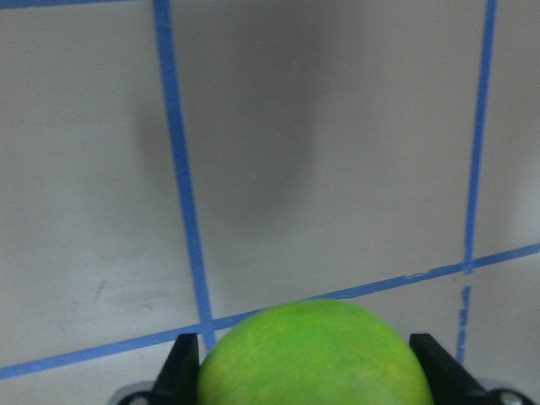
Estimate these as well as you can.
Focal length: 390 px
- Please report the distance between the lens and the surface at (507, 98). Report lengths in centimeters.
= 32.2
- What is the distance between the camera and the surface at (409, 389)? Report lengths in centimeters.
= 12.7
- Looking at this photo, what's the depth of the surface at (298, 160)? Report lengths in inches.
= 11.4
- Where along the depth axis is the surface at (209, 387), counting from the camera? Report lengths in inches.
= 5.4
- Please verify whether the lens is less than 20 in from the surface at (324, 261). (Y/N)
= Y.
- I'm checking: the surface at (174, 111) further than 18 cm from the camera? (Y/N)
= Y.
